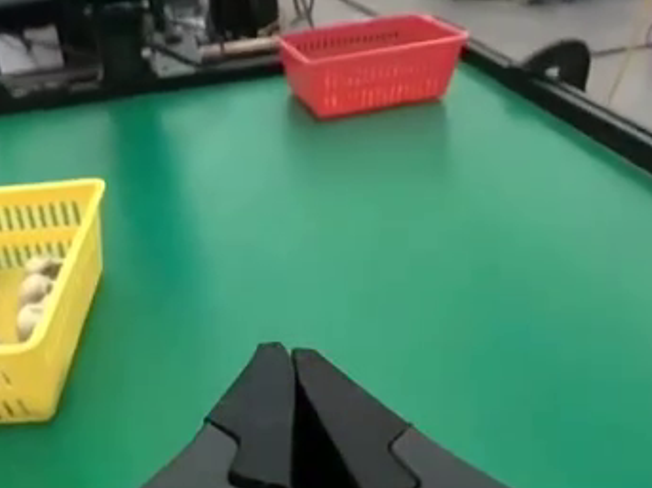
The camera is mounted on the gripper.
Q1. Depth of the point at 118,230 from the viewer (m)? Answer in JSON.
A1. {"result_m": 0.427}

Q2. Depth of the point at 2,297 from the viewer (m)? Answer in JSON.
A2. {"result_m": 0.345}

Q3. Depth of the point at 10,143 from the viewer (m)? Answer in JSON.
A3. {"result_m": 0.579}

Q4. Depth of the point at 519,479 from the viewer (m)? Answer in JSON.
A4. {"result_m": 0.264}

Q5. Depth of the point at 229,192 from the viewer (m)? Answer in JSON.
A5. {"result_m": 0.472}

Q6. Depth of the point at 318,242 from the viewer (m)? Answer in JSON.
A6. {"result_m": 0.412}

